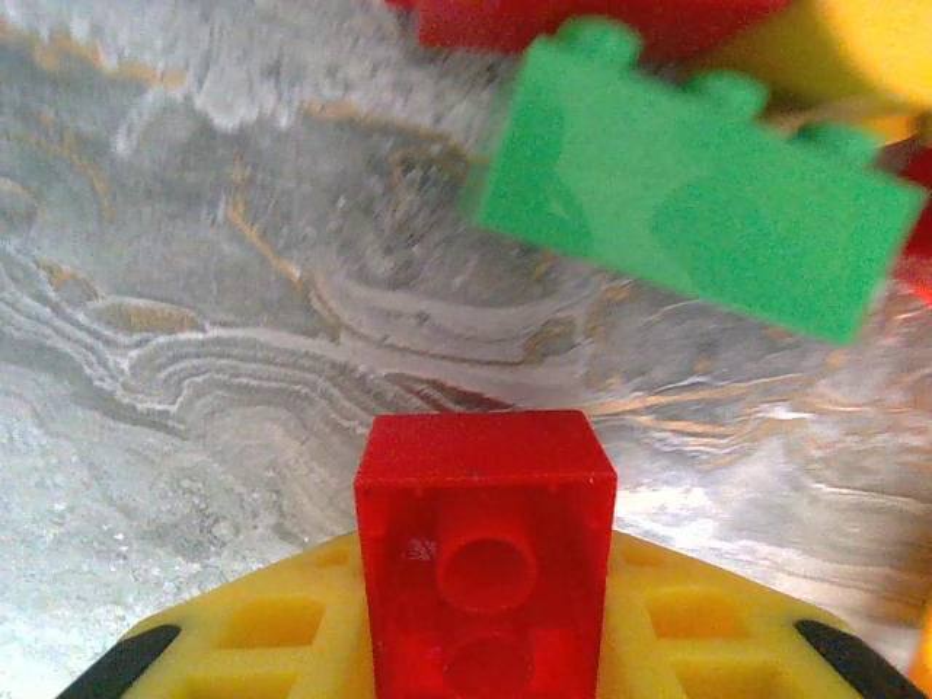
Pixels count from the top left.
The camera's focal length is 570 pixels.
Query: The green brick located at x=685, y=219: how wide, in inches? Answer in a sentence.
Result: The green brick located at x=685, y=219 is approximately 0.9 in in width.
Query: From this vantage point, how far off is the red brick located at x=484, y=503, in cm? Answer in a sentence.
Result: The distance from the camera to the red brick located at x=484, y=503 is 6.8 cm.
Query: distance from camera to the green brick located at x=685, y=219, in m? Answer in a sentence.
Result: The green brick located at x=685, y=219 appears at a camera distance of 0.062 m.
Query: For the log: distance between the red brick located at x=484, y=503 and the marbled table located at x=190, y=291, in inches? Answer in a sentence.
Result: The actual distance between the red brick located at x=484, y=503 and the marbled table located at x=190, y=291 is close to 2.3 in.
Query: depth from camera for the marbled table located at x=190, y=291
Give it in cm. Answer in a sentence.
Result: The estimated depth of the marbled table located at x=190, y=291 from the camera is 8.9 cm.
